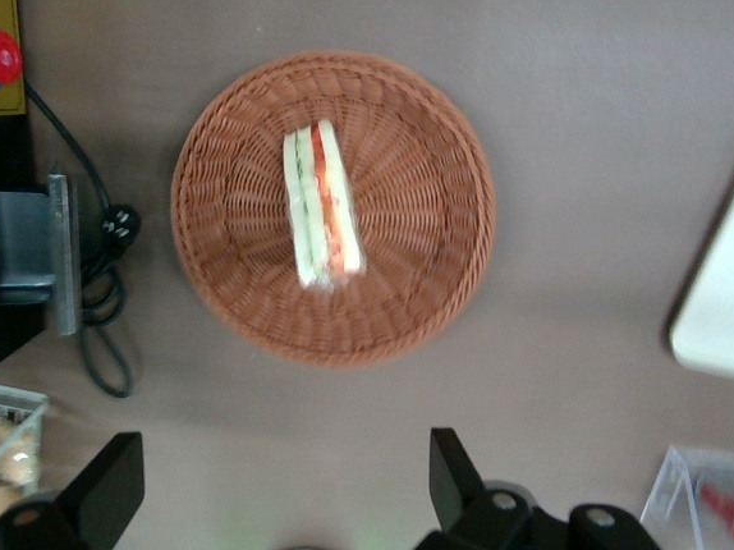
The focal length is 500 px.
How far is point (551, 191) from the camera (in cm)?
48.4
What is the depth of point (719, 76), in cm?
44.9
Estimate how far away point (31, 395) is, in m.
0.564
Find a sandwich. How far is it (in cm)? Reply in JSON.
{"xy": [320, 206], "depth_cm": 40.6}
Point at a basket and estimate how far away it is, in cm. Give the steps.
Pixel: (226, 269)
Endpoints: (170, 209), (495, 209)
Size in the image = 495 - 170 = 325 px
Actual size: about 29.3 cm
Depth = focal length * actual size / size in the image = 500 * 29.3 / 325 = 45.1 cm
